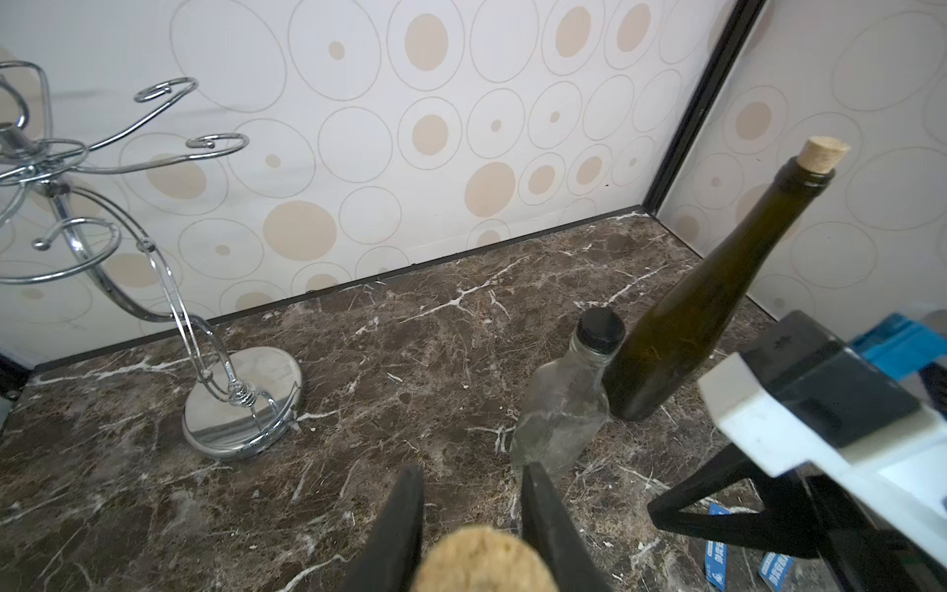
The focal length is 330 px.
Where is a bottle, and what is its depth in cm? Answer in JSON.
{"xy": [564, 414], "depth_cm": 25.8}
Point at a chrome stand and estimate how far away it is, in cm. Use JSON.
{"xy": [235, 420], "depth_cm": 41.3}
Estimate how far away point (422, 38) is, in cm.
42.1
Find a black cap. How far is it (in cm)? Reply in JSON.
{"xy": [600, 329], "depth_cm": 20.8}
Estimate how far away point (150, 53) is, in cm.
34.0
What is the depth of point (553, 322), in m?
0.551
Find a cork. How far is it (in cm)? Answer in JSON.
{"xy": [823, 153], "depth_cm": 21.3}
